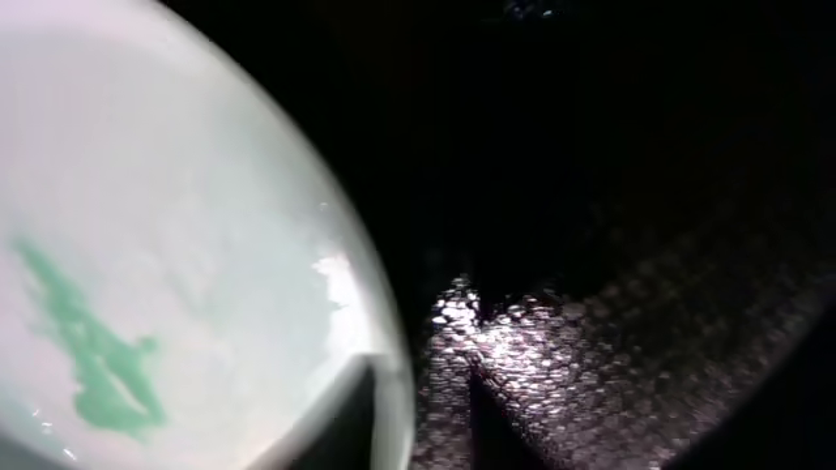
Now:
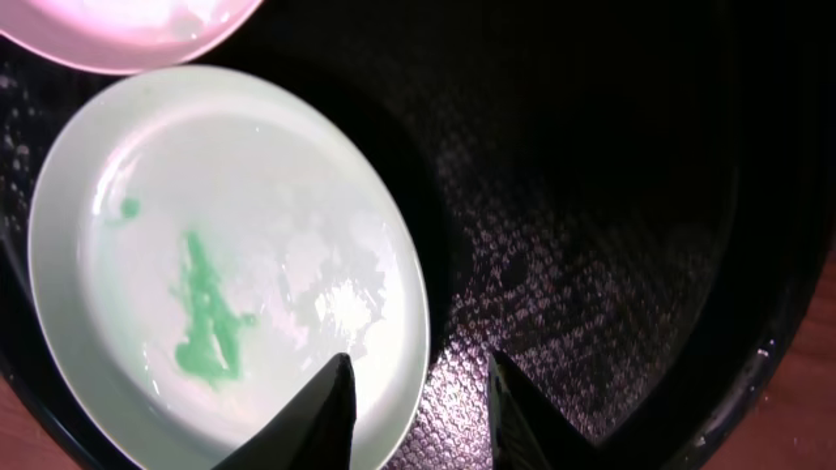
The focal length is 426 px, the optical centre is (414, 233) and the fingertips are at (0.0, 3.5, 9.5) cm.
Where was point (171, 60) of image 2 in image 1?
out of view
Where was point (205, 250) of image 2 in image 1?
[51, 262]
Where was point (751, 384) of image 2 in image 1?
out of view
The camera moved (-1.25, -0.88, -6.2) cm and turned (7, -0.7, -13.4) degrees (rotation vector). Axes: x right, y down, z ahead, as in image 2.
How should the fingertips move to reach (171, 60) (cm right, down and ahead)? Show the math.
In image 1: out of view, so can't triangulate
Depth ~ 16.2 cm
Right of the camera = (x - centre x) * depth / focal length = (171 - 414) * 16.2 / 426 = -9.2 cm
Down from the camera = (y - centre y) * depth / focal length = (60 - 233) * 16.2 / 426 = -6.6 cm
From the fingertips = (right, down, depth) - fingertips = (-9.2, -6.6, 16.2) - (0.0, 3.5, 9.5) = (-9.2, -10.1, 6.7) cm
Between the fingers? no
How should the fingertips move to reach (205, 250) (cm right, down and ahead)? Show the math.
In image 1: (51, 262)
Lens distortion: small
Without the rotation = (51, 262) rotated by (-7, 0.7, 13.4) degrees = (56, 229)
Disparity in x = 56 - 205 = -149 px
Pixels from centre = 56 - 414 = -358 px
Depth = (focal length * move right - pixels from centre * move ahead) / disparity = (426 * (-1.25) - (-358) * (-6.2)) / (-149) = (-532.5 - 2219.6) / (-149) = -2752.1 / (-149) = 18.5 cm
Right of the camera = (x - centre x) * depth / focal length = (205 - 414) * 18.5 / 426 = -9.1 cm
Down from the camera = (y - centre y) * depth / focal length = (250 - 233) * 18.5 / 426 = 0.7 cm
From the fingertips = (right, down, depth) - fingertips = (-9.1, 0.7, 18.5) - (0.0, 3.5, 9.5) = (-9.1, -2.8, 9.0) cm
Between the fingers? no
